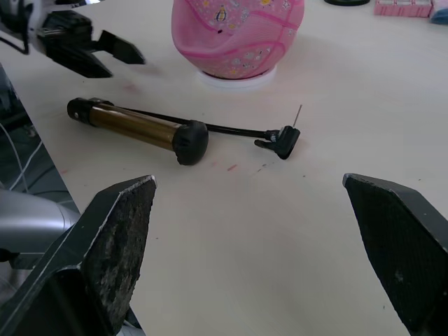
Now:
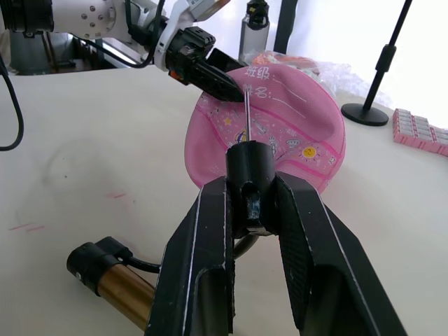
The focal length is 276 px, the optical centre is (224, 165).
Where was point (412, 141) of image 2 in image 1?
[391, 9]
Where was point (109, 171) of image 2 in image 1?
[116, 75]
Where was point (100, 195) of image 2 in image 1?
[112, 91]
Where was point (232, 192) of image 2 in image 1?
on the gripper
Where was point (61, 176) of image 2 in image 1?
[77, 85]
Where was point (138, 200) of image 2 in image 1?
[144, 89]
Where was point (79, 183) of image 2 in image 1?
[93, 87]
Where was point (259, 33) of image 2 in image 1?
out of view
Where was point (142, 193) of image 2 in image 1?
[146, 84]
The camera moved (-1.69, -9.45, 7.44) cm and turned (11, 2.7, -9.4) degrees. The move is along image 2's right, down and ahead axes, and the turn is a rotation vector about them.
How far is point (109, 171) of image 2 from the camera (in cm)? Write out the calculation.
Match in image 1: (116, 75)
Lens distortion: small
With the camera's turn undone = (116, 75) rotated by (-11, -2.7, 9.4) degrees = (118, 113)
Parallax in y = 113 - 171 = -58 px
Pixels from centre = 113 - 165 = -52 px
Depth = (focal length · move down - pixels from centre · move ahead) / parallax = (276 · (-9.45) - (-52) · 7.44) / (-58) = (-2608.2 - (-386.88)) / (-58) = -2221.32 / (-58) = 38.3 cm
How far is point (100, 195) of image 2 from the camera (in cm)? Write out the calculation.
Match in image 1: (112, 91)
Lens distortion: small
With the camera's turn undone = (112, 91) rotated by (-11, -2.7, 9.4) degrees = (110, 127)
Parallax in y = 127 - 195 = -68 px
Pixels from centre = 127 - 165 = -38 px
Depth = (focal length · move down - pixels from centre · move ahead) / parallax = (276 · (-9.45) - (-38) · 7.44) / (-68) = (-2608.2 - (-282.72)) / (-68) = -2325.48 / (-68) = 34.2 cm
